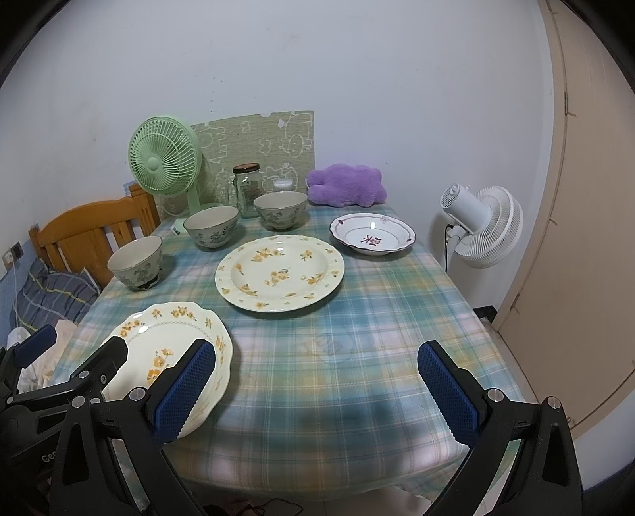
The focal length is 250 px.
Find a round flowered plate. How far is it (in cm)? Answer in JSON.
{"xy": [280, 272], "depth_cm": 41.4}
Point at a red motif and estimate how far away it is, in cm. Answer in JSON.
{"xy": [372, 241], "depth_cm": 49.7}
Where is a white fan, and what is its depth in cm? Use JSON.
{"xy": [480, 224], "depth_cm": 60.6}
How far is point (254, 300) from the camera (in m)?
0.318
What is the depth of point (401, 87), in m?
0.550
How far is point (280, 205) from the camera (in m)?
0.584
